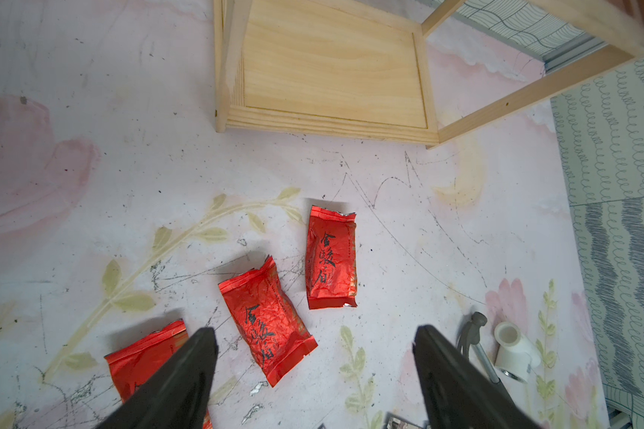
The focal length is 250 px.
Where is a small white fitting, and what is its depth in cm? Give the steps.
Position in the image: (519, 356)
Edge pixels: (498, 367), (527, 338)
Size in pixels = √((527 - 498)² + (367 - 338)²) = 41 px
True size ≈ 5.6 cm
Distance = focal length × true size / size in pixels = 250 × 5.6 / 41 = 34.1 cm
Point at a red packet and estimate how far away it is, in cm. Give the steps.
Position in the image: (271, 328)
Edge pixels: (245, 273), (293, 366)
Size in pixels = √((293 - 245)² + (366 - 273)²) = 105 px
True size ≈ 9.3 cm
Distance = focal length × true size / size in pixels = 250 × 9.3 / 105 = 22.1 cm
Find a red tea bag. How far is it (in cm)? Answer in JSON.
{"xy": [133, 364], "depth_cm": 19.7}
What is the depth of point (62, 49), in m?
0.219
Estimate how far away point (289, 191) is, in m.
0.285
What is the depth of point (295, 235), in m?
0.280
